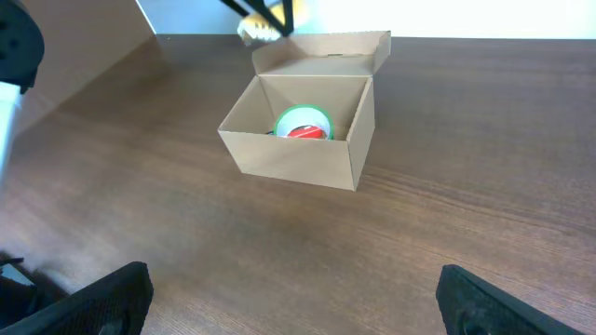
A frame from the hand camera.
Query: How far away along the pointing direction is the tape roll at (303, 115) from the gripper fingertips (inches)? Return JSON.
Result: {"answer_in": 15.2}
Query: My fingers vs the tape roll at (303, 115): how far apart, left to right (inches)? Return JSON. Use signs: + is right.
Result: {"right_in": 0.4}
